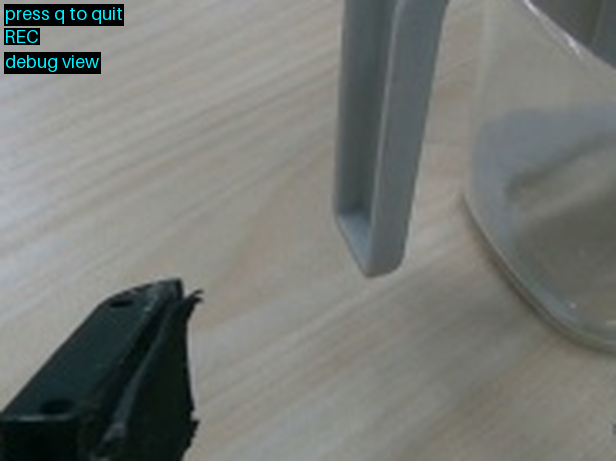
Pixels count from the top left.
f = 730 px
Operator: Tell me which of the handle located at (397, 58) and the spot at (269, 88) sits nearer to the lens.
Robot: handle located at (397, 58)
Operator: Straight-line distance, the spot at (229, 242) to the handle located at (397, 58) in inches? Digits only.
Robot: 3.3
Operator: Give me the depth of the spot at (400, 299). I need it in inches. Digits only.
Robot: 6.7
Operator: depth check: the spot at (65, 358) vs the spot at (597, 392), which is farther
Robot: spot at (597, 392)
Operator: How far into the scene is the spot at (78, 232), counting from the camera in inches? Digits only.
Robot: 7.5
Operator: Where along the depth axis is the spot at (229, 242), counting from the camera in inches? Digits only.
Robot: 7.3
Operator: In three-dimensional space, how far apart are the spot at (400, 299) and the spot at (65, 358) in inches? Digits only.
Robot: 4.0
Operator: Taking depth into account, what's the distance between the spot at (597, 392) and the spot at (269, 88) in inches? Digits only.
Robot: 5.3
